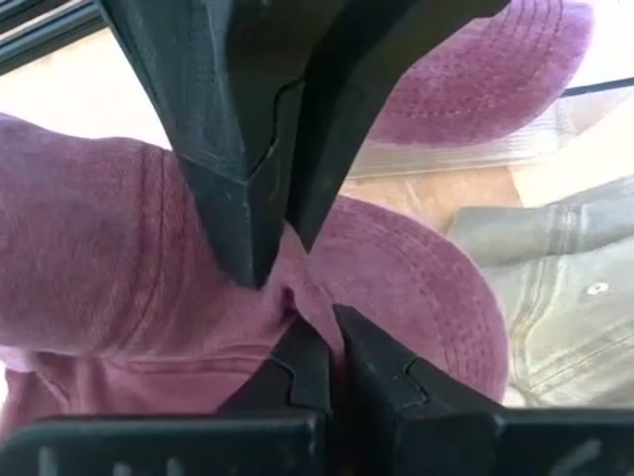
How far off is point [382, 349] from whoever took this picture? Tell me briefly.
In camera coordinates, point [382, 349] has a depth of 7.9 cm.
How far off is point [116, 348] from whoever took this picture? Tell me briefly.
In camera coordinates, point [116, 348] has a depth of 10.4 cm.
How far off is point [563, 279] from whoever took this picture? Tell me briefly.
In camera coordinates, point [563, 279] has a depth of 20.9 cm.
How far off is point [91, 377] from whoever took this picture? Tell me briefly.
In camera coordinates, point [91, 377] has a depth of 11.8 cm.
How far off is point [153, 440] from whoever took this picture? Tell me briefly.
In camera coordinates, point [153, 440] has a depth of 3.4 cm.
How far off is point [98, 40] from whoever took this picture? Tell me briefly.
In camera coordinates, point [98, 40] has a depth of 39.7 cm.
